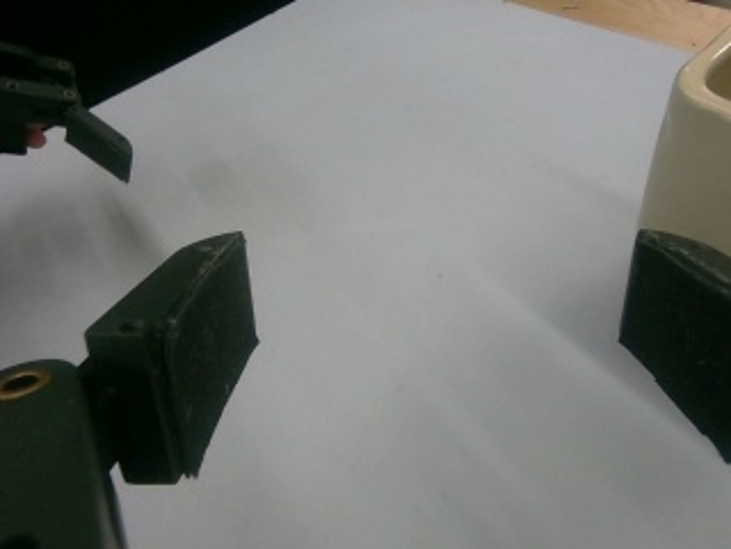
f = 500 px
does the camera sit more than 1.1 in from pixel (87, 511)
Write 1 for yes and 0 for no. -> 1
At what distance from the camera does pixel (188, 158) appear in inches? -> Pixel (188, 158) sits about 15 in away.
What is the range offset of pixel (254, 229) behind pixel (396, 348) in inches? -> That's about 3 in.
